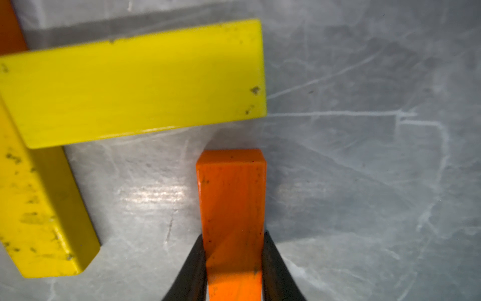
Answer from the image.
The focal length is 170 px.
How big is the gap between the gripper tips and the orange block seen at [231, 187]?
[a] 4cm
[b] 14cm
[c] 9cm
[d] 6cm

a

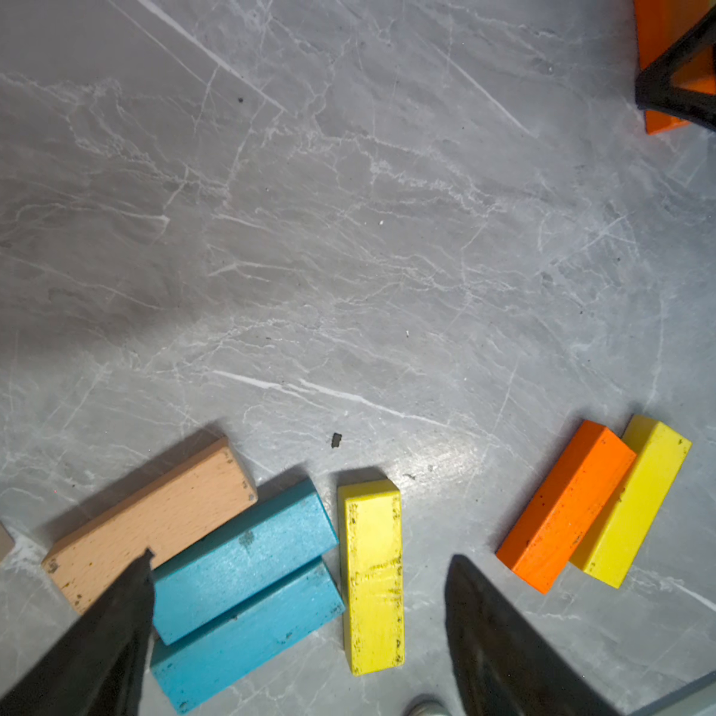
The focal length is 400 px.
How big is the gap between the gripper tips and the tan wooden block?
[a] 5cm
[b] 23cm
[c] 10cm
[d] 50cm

c

